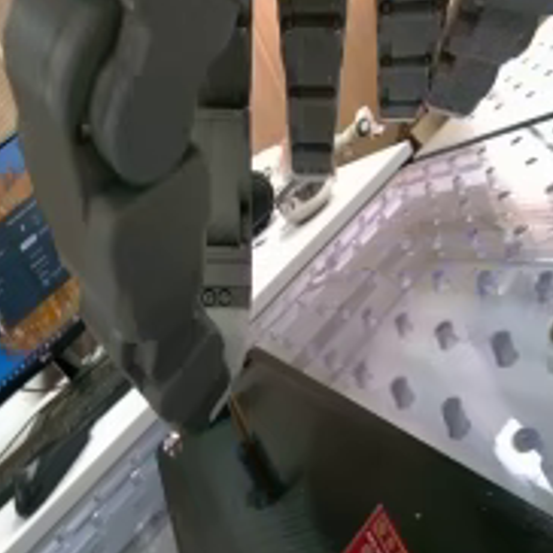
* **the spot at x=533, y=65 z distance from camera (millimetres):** 324
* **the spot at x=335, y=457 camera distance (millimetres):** 127
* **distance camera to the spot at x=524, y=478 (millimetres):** 95
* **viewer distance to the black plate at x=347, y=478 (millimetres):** 117
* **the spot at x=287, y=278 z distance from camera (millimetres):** 607
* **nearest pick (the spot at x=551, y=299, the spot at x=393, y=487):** spot at x=393, y=487
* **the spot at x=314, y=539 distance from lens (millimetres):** 109
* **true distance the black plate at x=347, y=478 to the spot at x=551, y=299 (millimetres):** 78
